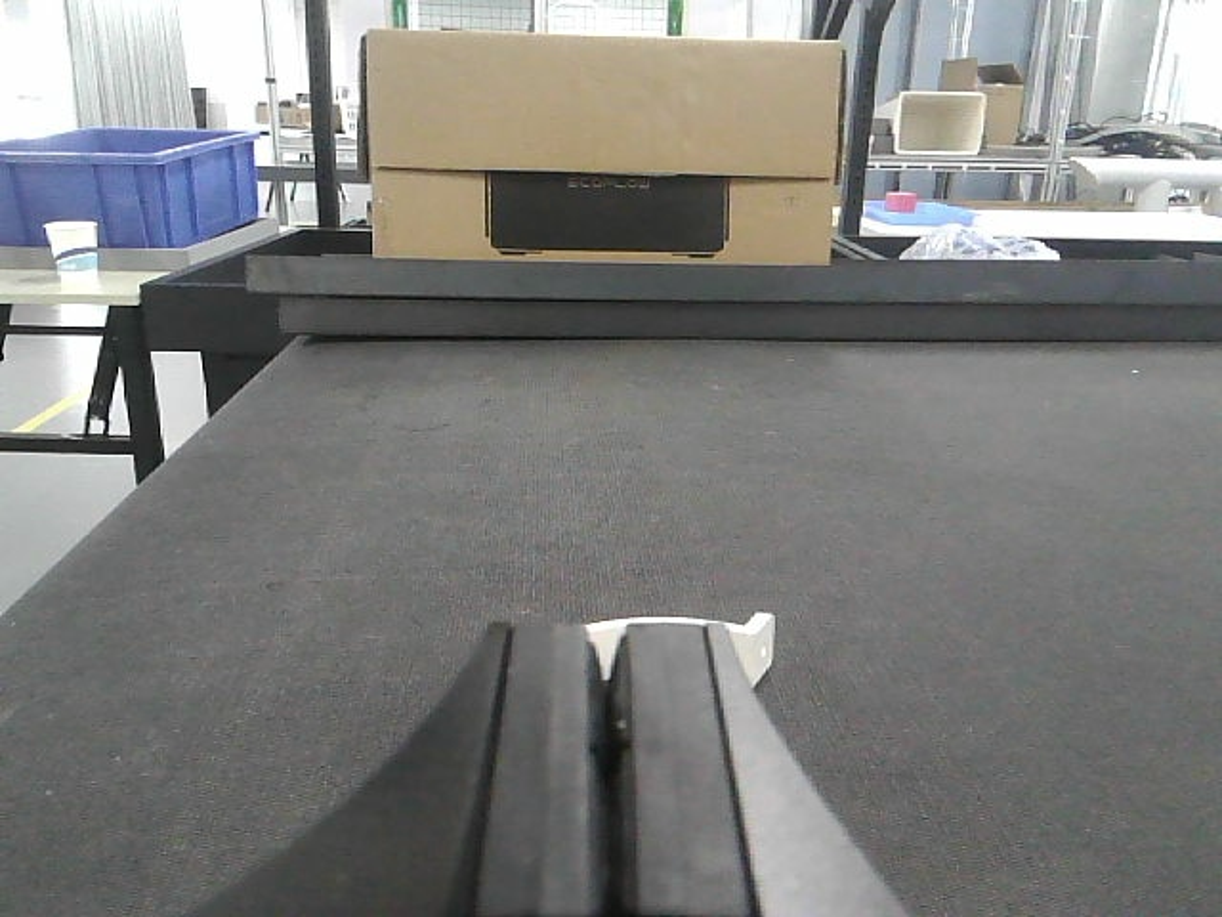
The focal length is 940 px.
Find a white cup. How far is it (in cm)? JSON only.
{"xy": [71, 243], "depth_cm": 132.2}
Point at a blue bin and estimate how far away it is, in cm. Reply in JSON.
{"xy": [125, 182], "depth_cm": 138.8}
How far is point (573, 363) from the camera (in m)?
0.860
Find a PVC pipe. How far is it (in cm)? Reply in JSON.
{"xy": [755, 644], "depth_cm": 39.7}
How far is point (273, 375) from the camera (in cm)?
83.8
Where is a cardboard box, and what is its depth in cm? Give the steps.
Location: (602, 142)
Edges: (365, 142), (839, 156)
Span in the image = √((839 − 365)² + (156 − 142)²) = 474 px
Real span ≈ 45.7 cm
Depth = focal length × real span / span in the image = 940 × 45.7 / 474 = 90.6 cm
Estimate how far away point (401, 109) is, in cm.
88.4
